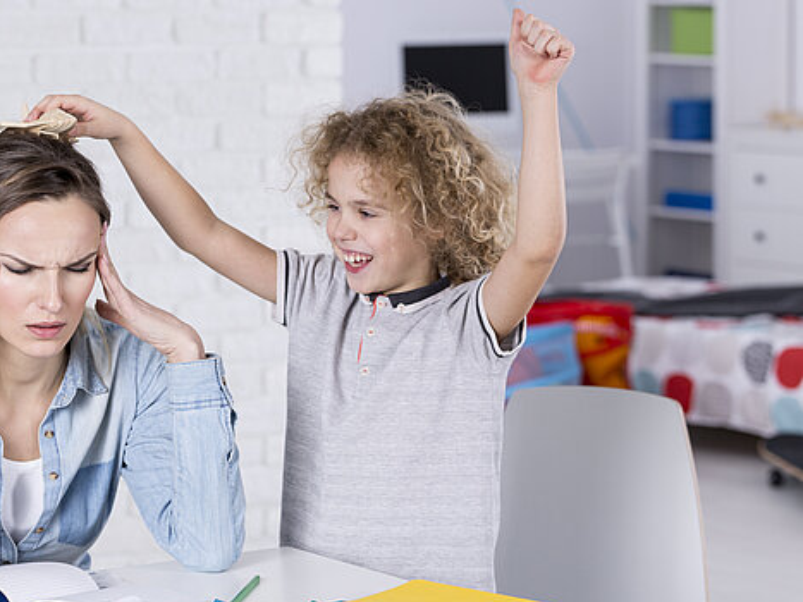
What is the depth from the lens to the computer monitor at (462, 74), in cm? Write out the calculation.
Opposite edges: (402, 79), (508, 78)
Real size parallel to the image plane ~ 37.2 cm
Size in pixels = sqrt((508 - 402)**2 + (79 - 78)**2) = 106 px
Focal length ~ 2340 px
Distance = focal length * real size / size in pixels = 2340 * 37.2 / 106 = 821.2 cm
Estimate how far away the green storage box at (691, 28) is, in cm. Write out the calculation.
Opposite edges: (691, 6), (691, 55)
Real size parallel to the image plane ~ 18.0 cm
Size in pixels = 55 - 6 = 49 px
Distance = focal length * real size / size in pixels = 2340 * 18.0 / 49 = 859.6 cm
